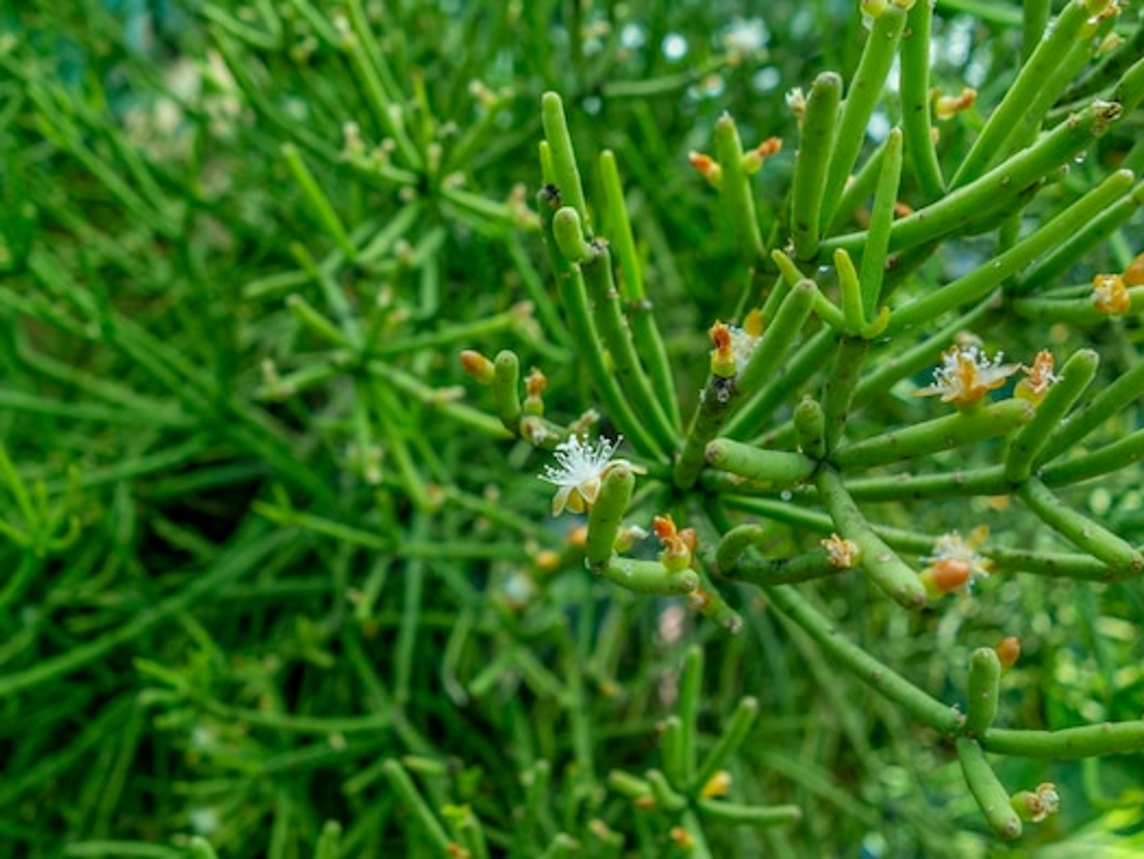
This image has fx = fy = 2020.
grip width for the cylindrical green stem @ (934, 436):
0.6 cm
